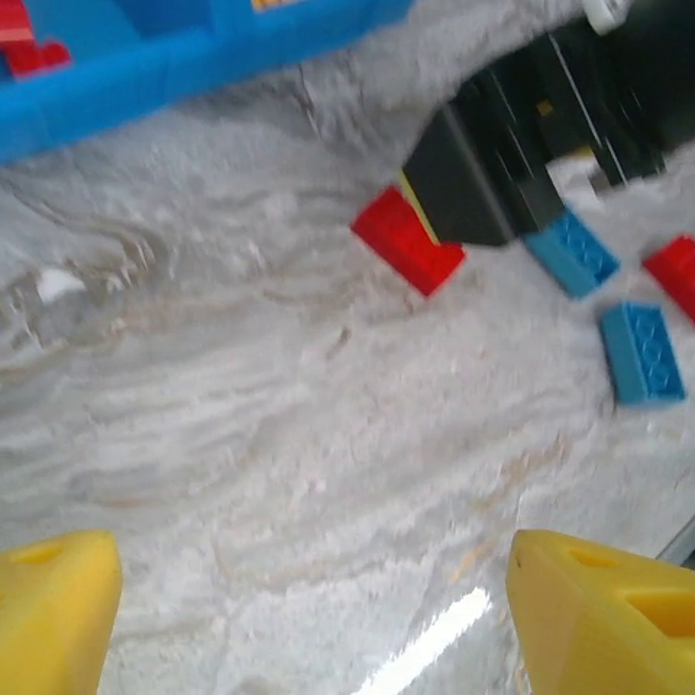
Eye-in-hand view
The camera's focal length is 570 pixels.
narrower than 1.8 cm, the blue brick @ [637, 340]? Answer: No
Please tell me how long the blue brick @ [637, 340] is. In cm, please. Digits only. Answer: 6.6
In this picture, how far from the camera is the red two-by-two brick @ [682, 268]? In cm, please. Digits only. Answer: 38.5
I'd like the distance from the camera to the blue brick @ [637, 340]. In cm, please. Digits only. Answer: 35.0
